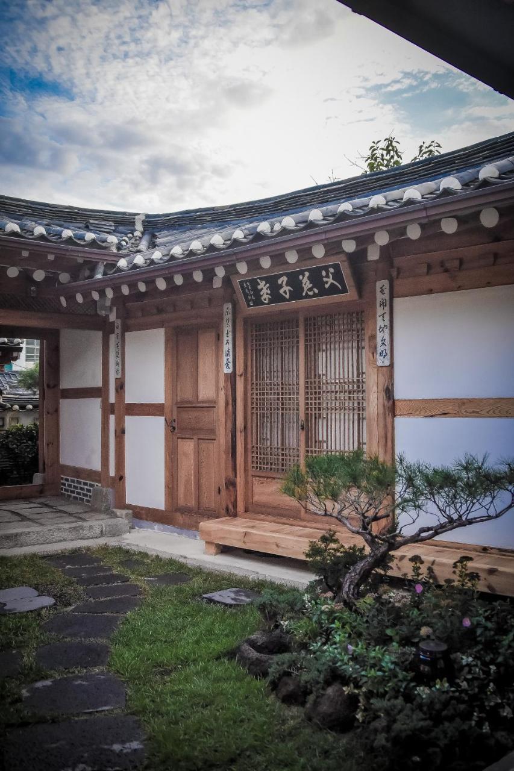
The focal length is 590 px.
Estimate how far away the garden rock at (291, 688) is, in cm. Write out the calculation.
Edges: (274, 690), (307, 690)
Real span: about 18.8 cm
Apparent span = 307 - 274 = 33 px
Distance = focal length * real span / apparent span = 590 * 18.8 / 33 = 336.1 cm
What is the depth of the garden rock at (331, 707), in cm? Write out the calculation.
Edges: (305, 707), (357, 707)
Real span: about 27.2 cm
Apparent span = 357 - 305 = 52 px
Distance = focal length * real span / apparent span = 590 * 27.2 / 52 = 308.6 cm
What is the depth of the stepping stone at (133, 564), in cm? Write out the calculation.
Edges: (122, 563), (141, 565)
Real span: about 21.9 cm
Apparent span = sqrt((141 - 122)^2 + (565 - 563)^2) = 19 px
Distance = focal length * real span / apparent span = 590 * 21.9 / 19 = 680.1 cm
